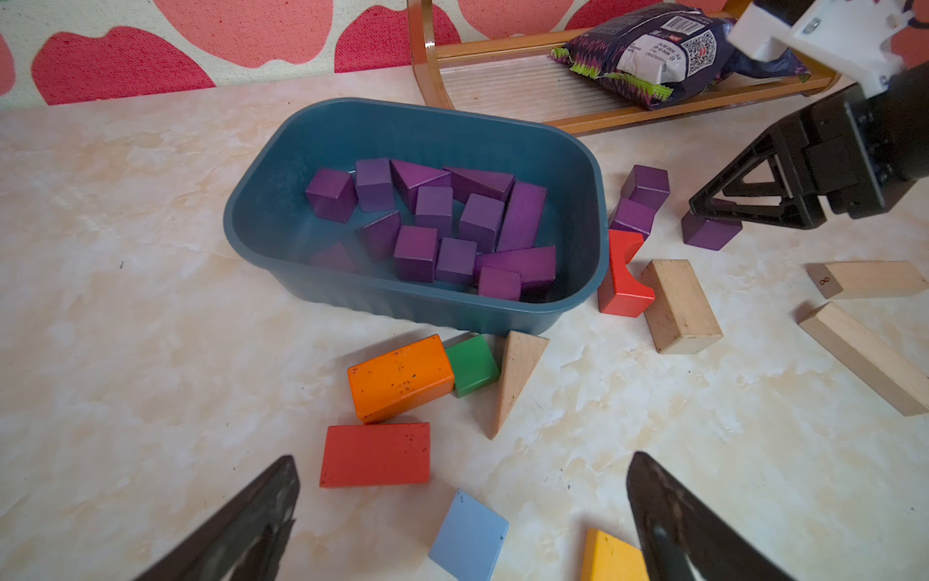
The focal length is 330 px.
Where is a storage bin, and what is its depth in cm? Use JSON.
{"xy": [241, 217], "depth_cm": 21.0}
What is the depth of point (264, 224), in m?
0.235
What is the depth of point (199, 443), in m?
0.197
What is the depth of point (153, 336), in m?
0.230
